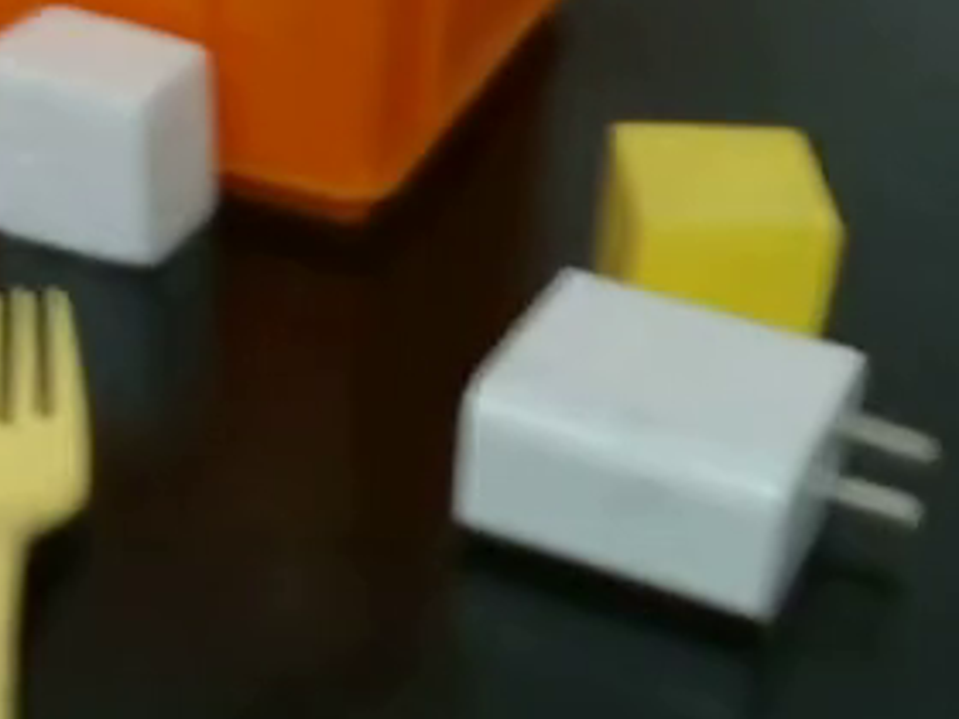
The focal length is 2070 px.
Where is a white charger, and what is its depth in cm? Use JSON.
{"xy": [655, 439], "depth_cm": 32.4}
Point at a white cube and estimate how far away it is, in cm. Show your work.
Position in the image: (94, 114)
Opposite edges: (94, 15), (94, 255)
Size in the image = 255 − 15 = 240 px
Actual size ≈ 4.4 cm
Distance = focal length × actual size ÷ size in the image = 2070 × 4.4 ÷ 240 = 38.0 cm
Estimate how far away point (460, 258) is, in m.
0.409
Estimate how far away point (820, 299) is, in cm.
38.5
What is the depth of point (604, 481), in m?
0.324
